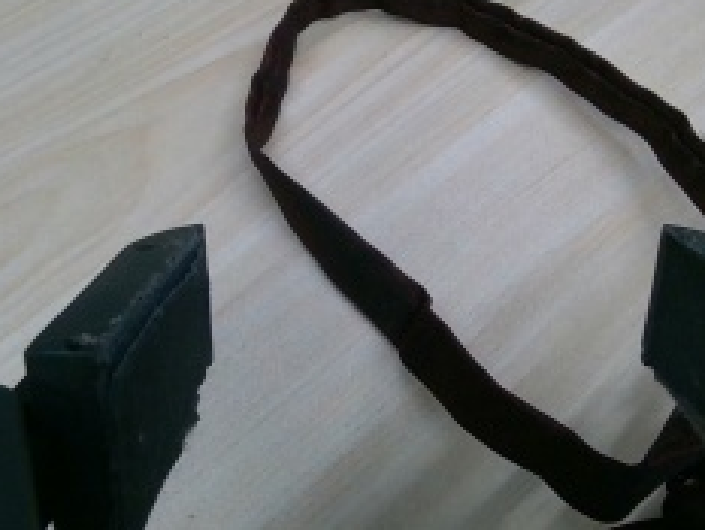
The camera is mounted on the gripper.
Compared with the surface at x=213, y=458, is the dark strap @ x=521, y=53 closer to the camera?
No.
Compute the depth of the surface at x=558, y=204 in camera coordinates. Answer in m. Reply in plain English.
Looking through the camera, the surface at x=558, y=204 is about 0.172 m away.
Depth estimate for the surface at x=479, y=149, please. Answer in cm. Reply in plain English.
The camera is separated from the surface at x=479, y=149 by 18.1 cm.
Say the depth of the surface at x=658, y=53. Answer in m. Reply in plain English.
In camera coordinates, the surface at x=658, y=53 has a depth of 0.194 m.
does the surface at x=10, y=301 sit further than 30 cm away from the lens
No.
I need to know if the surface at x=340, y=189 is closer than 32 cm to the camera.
Yes.
